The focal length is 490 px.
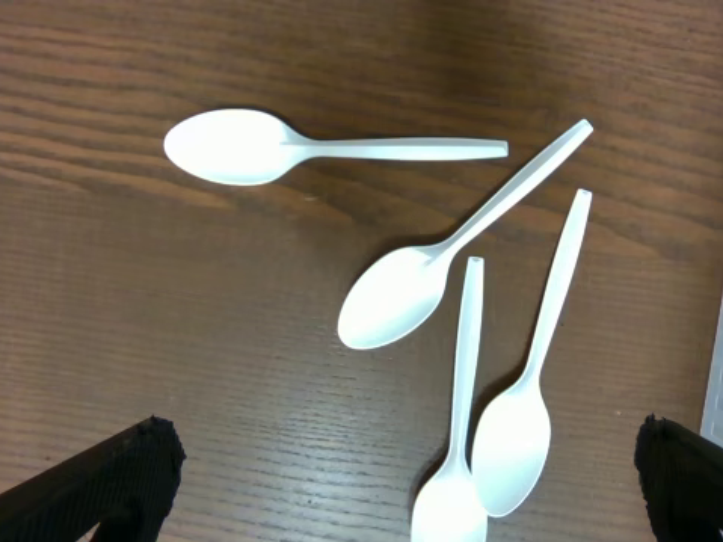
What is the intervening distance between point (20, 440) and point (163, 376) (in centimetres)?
7.8

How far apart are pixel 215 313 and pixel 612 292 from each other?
20.5cm

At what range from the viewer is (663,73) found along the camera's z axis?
9.72 inches

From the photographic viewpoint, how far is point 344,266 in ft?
0.83

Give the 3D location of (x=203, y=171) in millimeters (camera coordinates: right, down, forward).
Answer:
(-76, -48, 245)

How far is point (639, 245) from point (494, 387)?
107 mm

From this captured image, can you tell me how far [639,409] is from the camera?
24.4 centimetres

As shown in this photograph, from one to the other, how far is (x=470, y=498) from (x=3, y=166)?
288mm

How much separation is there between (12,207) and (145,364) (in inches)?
4.08

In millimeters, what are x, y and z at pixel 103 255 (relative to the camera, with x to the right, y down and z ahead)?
(-130, -8, 258)

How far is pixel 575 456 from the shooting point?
0.24 metres

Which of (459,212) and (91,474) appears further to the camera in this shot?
(459,212)

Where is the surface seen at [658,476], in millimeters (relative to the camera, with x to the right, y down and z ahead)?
(54, 37, 83)

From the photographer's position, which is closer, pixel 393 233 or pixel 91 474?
pixel 91 474

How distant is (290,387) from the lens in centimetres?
25.3

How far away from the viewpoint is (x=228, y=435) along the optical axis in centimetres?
25.4

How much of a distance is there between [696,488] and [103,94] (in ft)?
0.95

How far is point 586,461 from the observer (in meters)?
0.24

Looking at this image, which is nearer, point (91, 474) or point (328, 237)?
point (91, 474)

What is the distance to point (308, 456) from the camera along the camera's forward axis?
0.825 feet

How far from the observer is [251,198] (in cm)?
25.6
